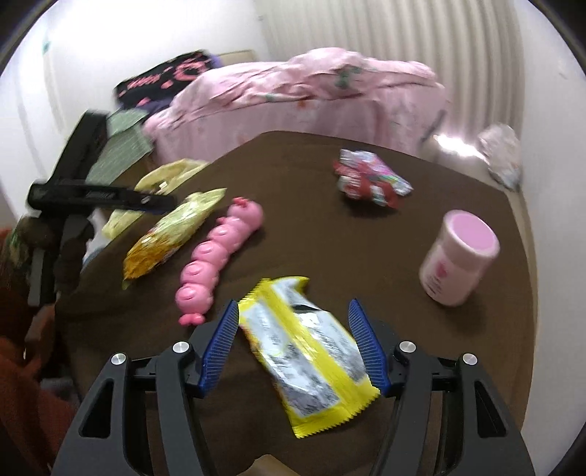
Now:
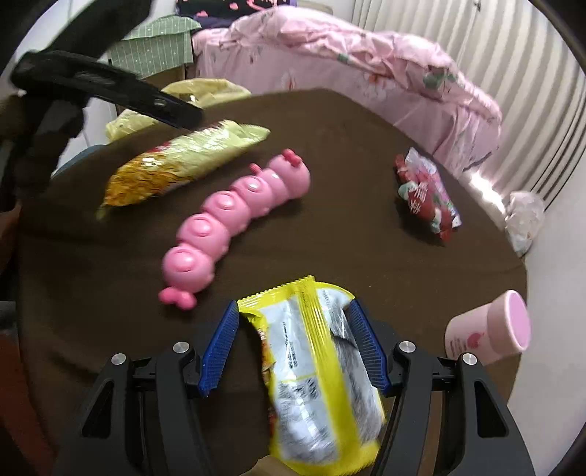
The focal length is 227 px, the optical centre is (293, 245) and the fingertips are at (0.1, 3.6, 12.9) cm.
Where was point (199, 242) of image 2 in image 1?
[195, 278]
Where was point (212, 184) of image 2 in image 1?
[197, 243]
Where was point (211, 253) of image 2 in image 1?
[206, 283]
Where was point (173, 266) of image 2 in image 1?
[181, 297]
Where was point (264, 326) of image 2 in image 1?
[243, 321]
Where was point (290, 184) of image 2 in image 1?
[248, 220]
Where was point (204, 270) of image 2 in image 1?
[204, 295]
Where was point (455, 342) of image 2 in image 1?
[428, 280]
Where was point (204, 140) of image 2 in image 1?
[179, 214]
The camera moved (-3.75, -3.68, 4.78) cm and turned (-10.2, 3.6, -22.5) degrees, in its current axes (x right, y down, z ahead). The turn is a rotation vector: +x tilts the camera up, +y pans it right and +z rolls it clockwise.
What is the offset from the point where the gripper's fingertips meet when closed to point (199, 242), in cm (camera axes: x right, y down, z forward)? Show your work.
Same point in image 1: (195, 278)
Lens distortion: small
Without the rotation = (195, 278) rotated by (10.2, -3.6, 22.5) degrees = (180, 195)
Shift in y = 195 − 242 = -47 px
Pixels from centre = 195 − 245 = -50 px
Depth = (focal length × move down − pixels from centre × move ahead) ÷ shift = (227 × (-3.68) − (-50) × 4.78) ÷ (-47) = (-835.36 − (-239)) ÷ (-47) = -596.36 ÷ (-47) = 12.7 cm
Right of the camera ≈ -5.6 cm
Down from the camera ≈ -0.2 cm
Offset = (right, down, depth) − fingertips = (-5.6, -0.2, 12.7) − (0.1, 3.6, 12.9) = (-5.7, -3.8, -0.2) cm
If I closed now, would that point be between the fingertips? no
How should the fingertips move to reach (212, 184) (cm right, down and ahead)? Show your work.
Same point in image 1: (197, 243)
Lens distortion: small
Without the rotation = (197, 243) rotated by (10.2, -3.6, 22.5) degrees = (193, 160)
Shift in y = 160 − 184 = -24 px
Pixels from centre = 160 − 245 = -85 px
Depth = (focal length × move down − pixels from centre × move ahead) ÷ shift = (227 × (-3.68) − (-85) × 4.78) ÷ (-24) = (-835.36 − (-406.3)) ÷ (-24) = -429.06 ÷ (-24) = 17.9 cm
Right of the camera ≈ -6.9 cm
Down from the camera ≈ -5.2 cm
Offset = (right, down, depth) − fingertips = (-6.9, -5.2, 17.9) − (0.1, 3.6, 12.9) = (-7.0, -8.8, 5.0) cm
If I closed now, would that point be between the fingertips? no
